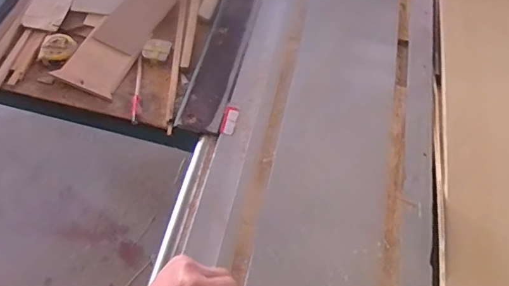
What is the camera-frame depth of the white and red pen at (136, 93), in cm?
71.5
